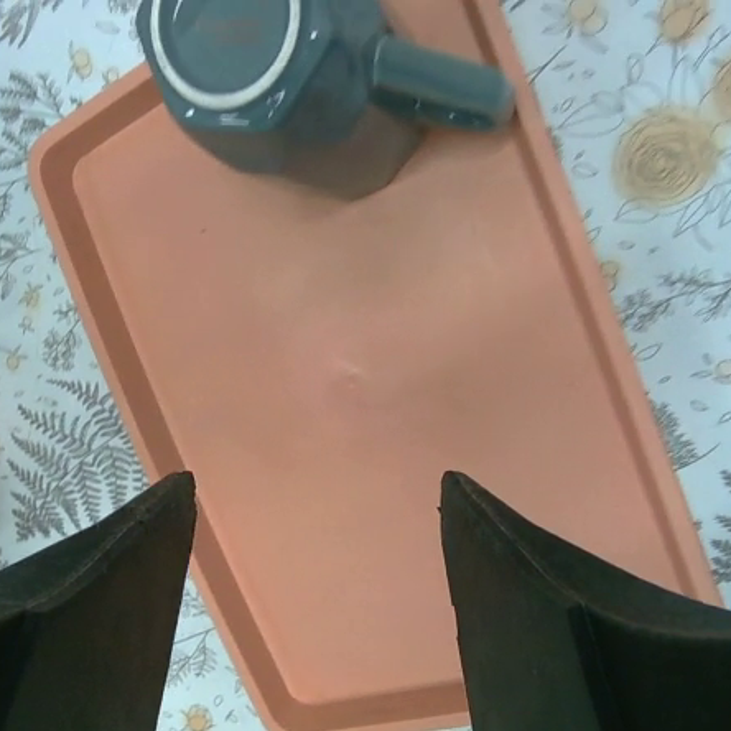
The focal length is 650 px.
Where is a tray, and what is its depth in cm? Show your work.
Pixel: (315, 353)
Edges: (142, 458), (601, 279)
Span in pixels = √((601 − 142)² + (458 − 279)²) = 493 px
Real span ≈ 22.6 cm
Depth = focal length × real span ÷ span in pixels = 650 × 22.6 ÷ 493 = 29.8 cm
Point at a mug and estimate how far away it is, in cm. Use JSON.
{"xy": [305, 91], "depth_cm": 18.4}
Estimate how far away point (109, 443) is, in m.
0.376
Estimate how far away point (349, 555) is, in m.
0.330
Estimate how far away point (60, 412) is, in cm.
38.1
